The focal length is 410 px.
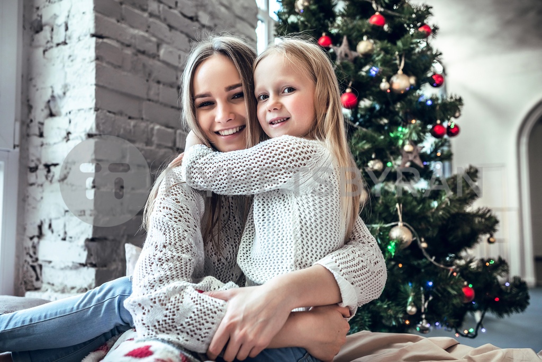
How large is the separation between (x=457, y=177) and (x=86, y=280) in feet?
5.05

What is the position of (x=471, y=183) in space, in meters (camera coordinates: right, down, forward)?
(0.88, 0.01, 1.80)

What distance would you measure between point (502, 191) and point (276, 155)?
5465mm

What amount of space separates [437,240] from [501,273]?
1.11 feet

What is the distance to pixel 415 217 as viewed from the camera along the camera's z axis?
1.65 meters

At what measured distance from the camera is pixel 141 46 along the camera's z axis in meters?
1.72

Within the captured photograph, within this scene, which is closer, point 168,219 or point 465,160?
point 168,219

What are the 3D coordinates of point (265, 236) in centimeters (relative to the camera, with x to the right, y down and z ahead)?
(-1, 12, 91)

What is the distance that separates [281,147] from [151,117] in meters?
1.04

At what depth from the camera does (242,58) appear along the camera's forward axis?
1130 millimetres

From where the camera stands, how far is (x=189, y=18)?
2006mm

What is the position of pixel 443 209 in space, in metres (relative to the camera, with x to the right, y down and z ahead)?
(0.69, 0.11, 1.64)

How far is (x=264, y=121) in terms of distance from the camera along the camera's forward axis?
1.07 m

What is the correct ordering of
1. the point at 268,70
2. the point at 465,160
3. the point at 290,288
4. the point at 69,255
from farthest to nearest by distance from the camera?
1. the point at 465,160
2. the point at 69,255
3. the point at 268,70
4. the point at 290,288

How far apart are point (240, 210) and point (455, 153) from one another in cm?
549

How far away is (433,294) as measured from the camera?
1673 millimetres

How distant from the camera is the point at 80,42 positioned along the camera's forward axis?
5.06 feet

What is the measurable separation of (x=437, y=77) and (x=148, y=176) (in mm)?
1314

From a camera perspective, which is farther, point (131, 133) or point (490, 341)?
point (490, 341)

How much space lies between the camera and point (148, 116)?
1.75m

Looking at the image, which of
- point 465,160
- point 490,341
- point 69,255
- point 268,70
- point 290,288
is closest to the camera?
point 290,288

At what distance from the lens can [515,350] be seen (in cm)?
101

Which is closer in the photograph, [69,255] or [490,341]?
[69,255]
